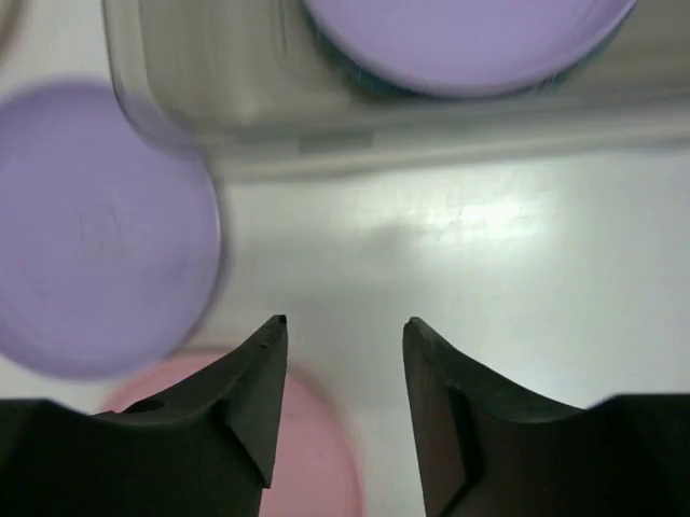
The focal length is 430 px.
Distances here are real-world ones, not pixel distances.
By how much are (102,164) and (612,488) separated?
334mm

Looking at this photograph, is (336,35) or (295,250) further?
(295,250)

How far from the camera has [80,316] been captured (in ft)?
0.98

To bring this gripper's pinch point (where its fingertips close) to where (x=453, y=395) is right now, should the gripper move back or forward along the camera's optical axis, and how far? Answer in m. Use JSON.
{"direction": "back", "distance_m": 0.069}

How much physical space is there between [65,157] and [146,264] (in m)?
0.10

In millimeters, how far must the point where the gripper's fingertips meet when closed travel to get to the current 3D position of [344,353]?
142

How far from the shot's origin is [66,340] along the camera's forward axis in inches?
11.83

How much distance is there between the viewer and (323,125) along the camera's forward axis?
10.97 inches

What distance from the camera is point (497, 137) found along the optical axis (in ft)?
0.89

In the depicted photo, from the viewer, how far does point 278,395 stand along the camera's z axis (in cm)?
12.8

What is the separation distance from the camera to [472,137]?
0.27 m

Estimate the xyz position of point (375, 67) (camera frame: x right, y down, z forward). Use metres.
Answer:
(0.012, -0.100, 0.216)

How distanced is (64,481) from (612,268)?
30.0 centimetres

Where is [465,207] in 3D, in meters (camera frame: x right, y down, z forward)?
(0.073, -0.037, 0.274)

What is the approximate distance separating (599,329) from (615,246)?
2.13 inches

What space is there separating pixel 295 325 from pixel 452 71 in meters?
0.18

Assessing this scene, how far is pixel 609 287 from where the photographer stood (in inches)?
10.59

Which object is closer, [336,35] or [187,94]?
[336,35]

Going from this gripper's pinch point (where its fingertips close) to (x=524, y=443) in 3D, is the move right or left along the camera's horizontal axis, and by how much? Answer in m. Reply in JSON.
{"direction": "right", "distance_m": 0.023}

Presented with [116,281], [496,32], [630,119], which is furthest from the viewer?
[116,281]

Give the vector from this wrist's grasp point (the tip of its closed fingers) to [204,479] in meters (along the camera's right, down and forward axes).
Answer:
(-0.020, 0.011, -0.085)

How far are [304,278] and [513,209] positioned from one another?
14.3 cm

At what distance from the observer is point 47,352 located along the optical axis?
302mm

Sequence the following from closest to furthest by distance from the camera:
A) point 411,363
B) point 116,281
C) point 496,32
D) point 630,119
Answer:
point 411,363
point 496,32
point 630,119
point 116,281

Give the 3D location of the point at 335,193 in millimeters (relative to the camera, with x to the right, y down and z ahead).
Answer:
(-11, -47, 281)

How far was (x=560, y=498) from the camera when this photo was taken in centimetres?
4.7

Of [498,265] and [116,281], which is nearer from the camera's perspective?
[498,265]
